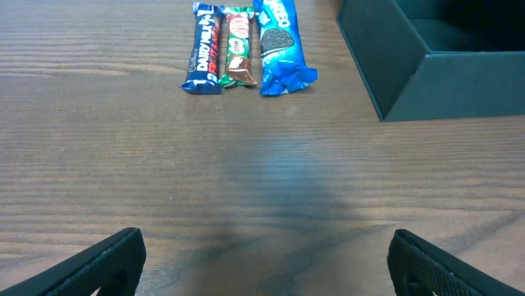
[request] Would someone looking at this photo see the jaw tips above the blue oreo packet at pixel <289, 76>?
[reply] No.
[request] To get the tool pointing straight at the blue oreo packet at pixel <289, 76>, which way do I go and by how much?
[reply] 0.9 inches right, 0.8 inches up.
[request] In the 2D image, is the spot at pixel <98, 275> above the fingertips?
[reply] No.
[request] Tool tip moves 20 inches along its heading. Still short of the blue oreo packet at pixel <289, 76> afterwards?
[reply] No.
